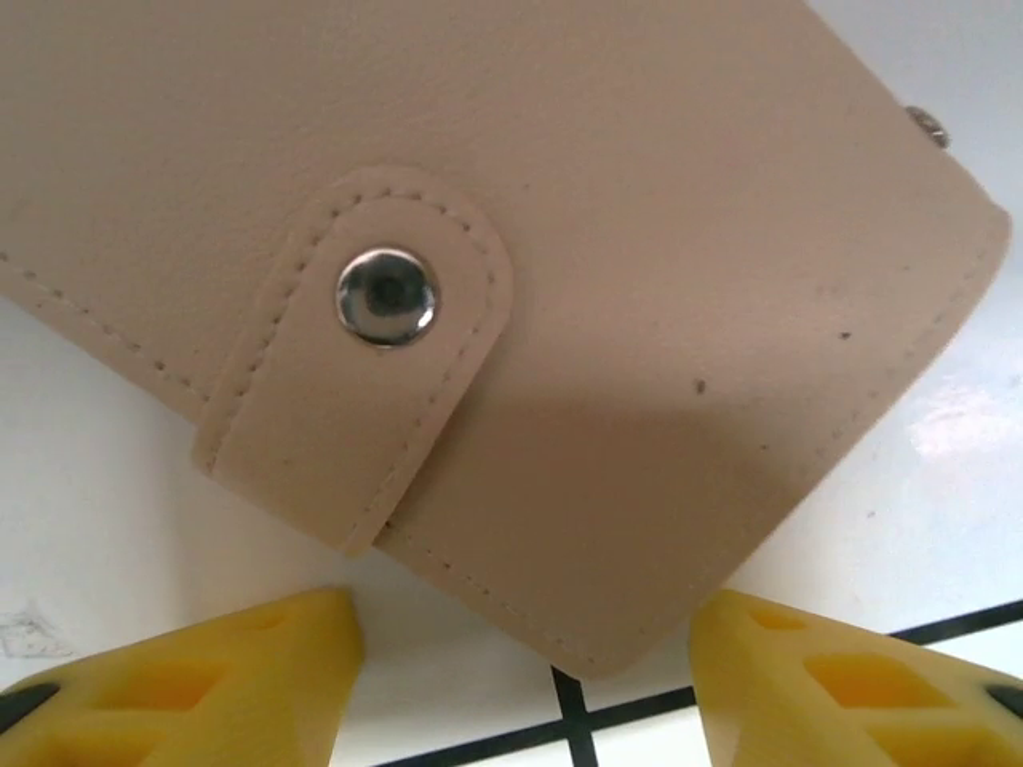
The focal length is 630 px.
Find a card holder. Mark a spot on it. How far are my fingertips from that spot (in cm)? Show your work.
Where the fingertips would meet: pixel (517, 617), depth ≈ 9.4 cm
Card holder: pixel (560, 240), depth ≈ 6.3 cm
Forward = object depth − fingertip depth = 6.3 − 9.4 = -3.1 cm
Right of the fingertips ≈ 0.4 cm
Down from the fingertips ≈ -4.9 cm
Straight-line distance = √(forward² + right² + down²) = √((-3.1)² + 0.4² + (-4.9)²) = 5.8 cm
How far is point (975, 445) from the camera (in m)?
0.093
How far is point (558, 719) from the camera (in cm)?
9.9
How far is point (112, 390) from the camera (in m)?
0.082
